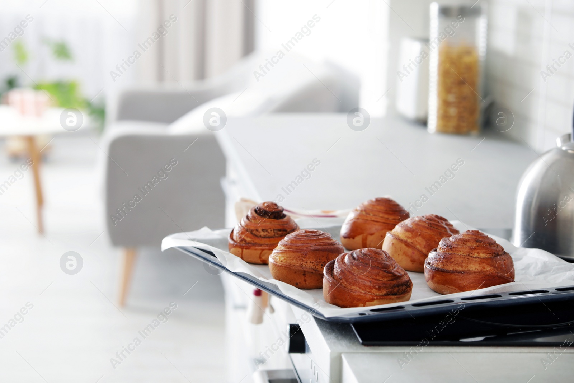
Measured along its longest side, the golden brown bun located at (x=467, y=264) is about ten centimetres.
The overall length of the glazed pastry located at (x=366, y=279) works out to ten centimetres.
The photo places the golden brown bun located at (x=467, y=264) at a depth of one hundred five centimetres.
In camera coordinates, the glazed pastry located at (x=366, y=279) has a depth of one hundred three centimetres.
